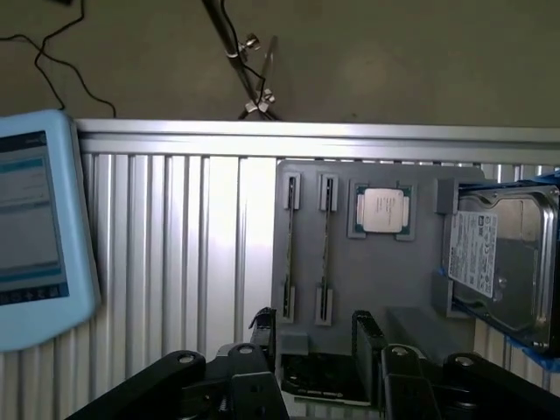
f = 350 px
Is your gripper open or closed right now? Open
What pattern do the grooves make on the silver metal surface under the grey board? Stripes
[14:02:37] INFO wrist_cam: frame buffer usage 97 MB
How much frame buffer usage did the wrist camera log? The wrist camera logged 97 MB of frame buffer usage.
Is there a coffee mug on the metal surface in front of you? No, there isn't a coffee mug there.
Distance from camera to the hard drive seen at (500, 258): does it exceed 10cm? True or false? true
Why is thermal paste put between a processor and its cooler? To help heat transfer
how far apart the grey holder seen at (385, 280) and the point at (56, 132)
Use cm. 35.1
